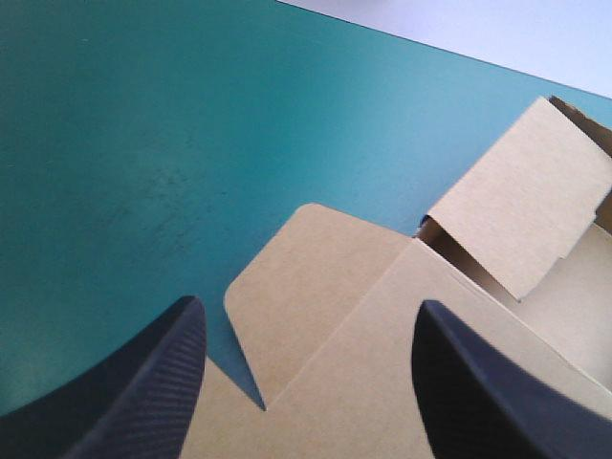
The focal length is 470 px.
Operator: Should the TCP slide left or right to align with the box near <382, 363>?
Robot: right
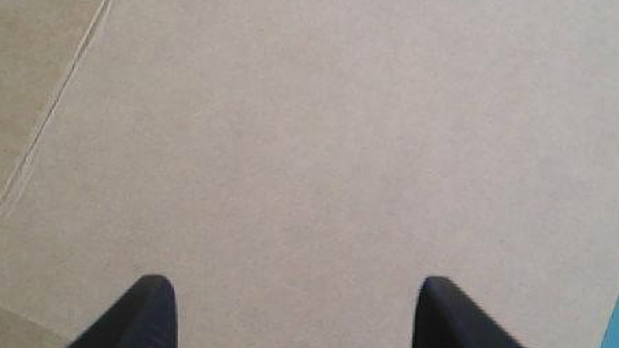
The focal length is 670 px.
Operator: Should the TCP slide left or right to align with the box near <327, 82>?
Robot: right
